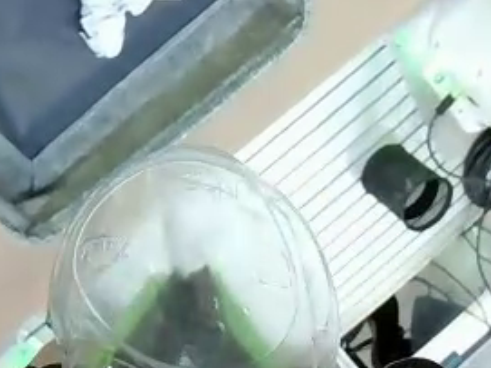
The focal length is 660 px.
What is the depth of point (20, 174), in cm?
52.6
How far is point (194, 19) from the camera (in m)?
0.522
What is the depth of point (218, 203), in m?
0.117
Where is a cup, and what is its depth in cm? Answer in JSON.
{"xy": [189, 225], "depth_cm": 11.4}
